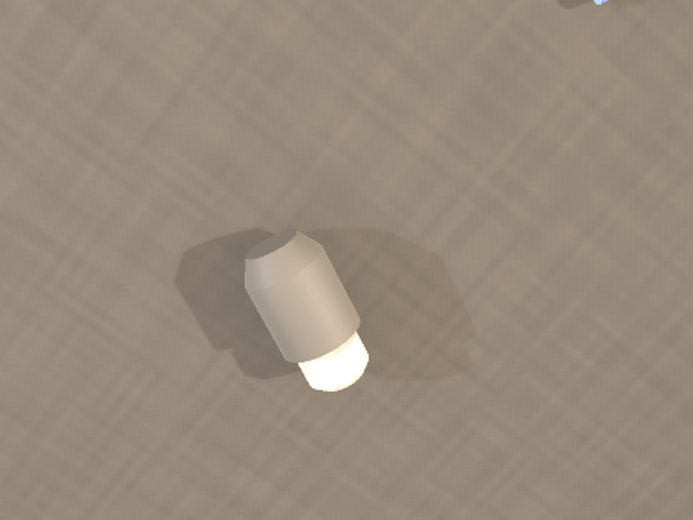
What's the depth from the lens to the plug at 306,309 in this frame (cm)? 20.3
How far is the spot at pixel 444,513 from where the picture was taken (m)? 0.255
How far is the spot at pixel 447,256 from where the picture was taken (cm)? 22.7
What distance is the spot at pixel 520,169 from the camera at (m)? 0.221
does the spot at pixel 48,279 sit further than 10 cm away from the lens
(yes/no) Yes.
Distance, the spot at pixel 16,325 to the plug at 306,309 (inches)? 3.5
